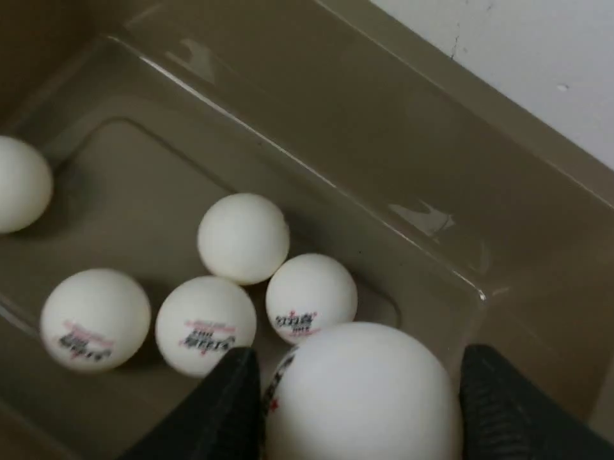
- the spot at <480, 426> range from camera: 9.9 centimeters
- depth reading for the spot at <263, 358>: 25.3 centimeters
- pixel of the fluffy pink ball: no fluffy pink ball visible
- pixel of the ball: <358, 390>
